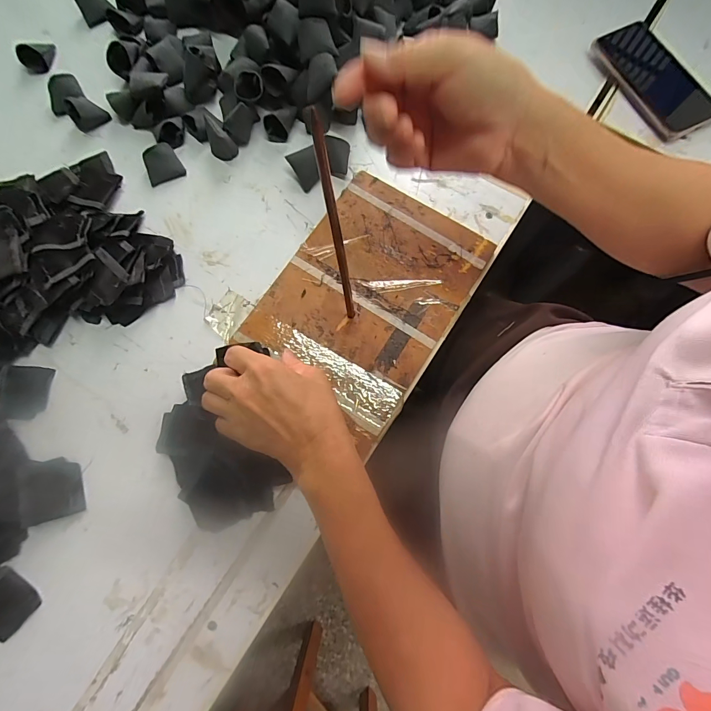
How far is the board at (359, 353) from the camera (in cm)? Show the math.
Opposite edges: (494, 243), (357, 448)
True size ≈ 26.1 cm
Size in the image = √((494 − 357)² + (448 − 243)²) = 247 px
Focal length ≈ 360 px
Depth = focal length × true size ÷ size in the image = 360 × 26.1 ÷ 247 = 38.0 cm
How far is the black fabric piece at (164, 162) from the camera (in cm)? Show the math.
Opposite edges: (155, 143), (169, 182)
True size ≈ 4.7 cm
Size in the image = √((169 − 155)² + (182 − 143)²) = 41 px
Depth = focal length × true size ÷ size in the image = 360 × 4.7 ÷ 41 = 41.3 cm
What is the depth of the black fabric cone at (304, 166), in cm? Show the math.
Opposite edges: (292, 152), (309, 192)
True size ≈ 4.9 cm
Size in the image = √((309 − 292)² + (192 − 152)²) = 43 px
Depth = focal length × true size ÷ size in the image = 360 × 4.9 ÷ 43 = 41.0 cm
